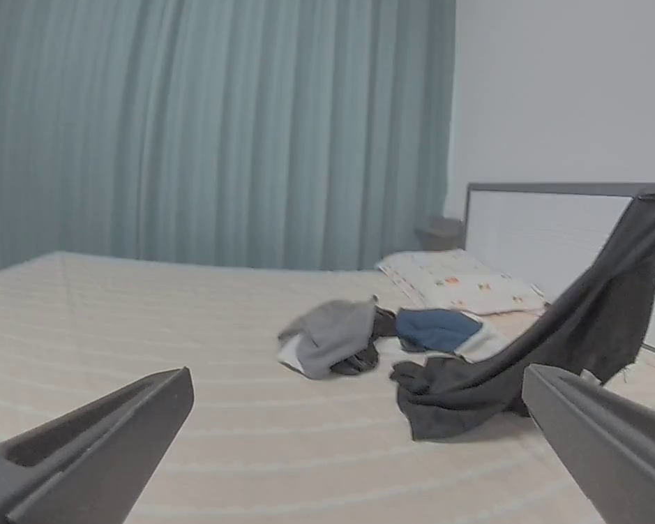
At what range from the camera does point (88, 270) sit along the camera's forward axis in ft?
4.27

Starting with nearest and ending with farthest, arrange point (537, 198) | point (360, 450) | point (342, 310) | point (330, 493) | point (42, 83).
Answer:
point (330, 493), point (360, 450), point (342, 310), point (537, 198), point (42, 83)

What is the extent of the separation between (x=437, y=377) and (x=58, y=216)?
2.05m

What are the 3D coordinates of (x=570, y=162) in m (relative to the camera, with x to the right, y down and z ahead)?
(0.823, -0.313, 1.029)

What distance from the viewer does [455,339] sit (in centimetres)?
81.8

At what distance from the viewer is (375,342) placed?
866mm

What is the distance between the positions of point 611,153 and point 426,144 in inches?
47.29

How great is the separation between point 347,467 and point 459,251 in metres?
1.41

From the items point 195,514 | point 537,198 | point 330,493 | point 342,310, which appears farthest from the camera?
point 537,198

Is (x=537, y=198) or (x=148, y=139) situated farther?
(x=148, y=139)

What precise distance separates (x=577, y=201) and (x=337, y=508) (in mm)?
1101

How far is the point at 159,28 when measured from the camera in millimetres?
1596

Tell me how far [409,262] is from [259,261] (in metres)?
0.82

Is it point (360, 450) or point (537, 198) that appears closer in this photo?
point (360, 450)

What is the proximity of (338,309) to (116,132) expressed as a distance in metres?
1.63

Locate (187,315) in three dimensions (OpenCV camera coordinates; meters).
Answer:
(-0.391, 0.157, 0.997)

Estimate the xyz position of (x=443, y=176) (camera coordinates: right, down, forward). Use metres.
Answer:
(0.679, -0.493, 2.007)

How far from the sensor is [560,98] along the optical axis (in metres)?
1.05

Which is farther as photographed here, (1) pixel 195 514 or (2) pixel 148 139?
(2) pixel 148 139

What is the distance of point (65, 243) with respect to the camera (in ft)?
5.79

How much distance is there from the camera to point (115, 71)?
1.61m

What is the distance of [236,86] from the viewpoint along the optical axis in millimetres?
1725

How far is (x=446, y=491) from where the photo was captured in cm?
43.5
